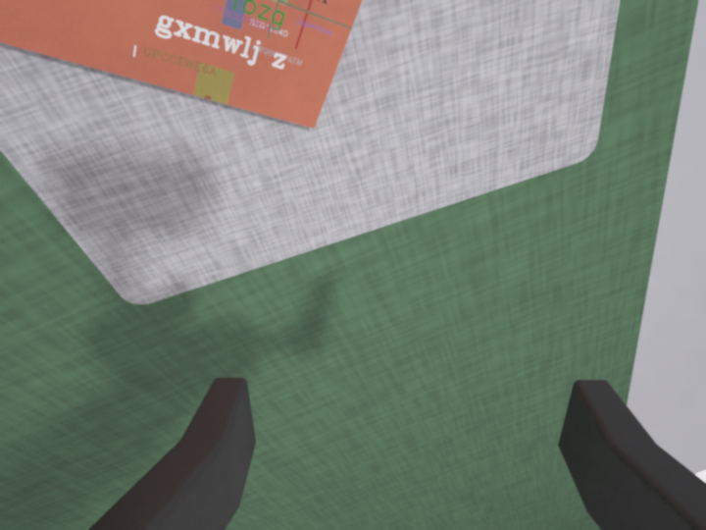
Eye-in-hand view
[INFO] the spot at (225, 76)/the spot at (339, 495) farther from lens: the spot at (339, 495)
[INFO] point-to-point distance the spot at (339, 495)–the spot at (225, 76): 0.487 meters
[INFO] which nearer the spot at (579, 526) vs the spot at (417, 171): the spot at (417, 171)
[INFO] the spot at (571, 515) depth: 0.840 meters
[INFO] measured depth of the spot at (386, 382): 0.433 meters
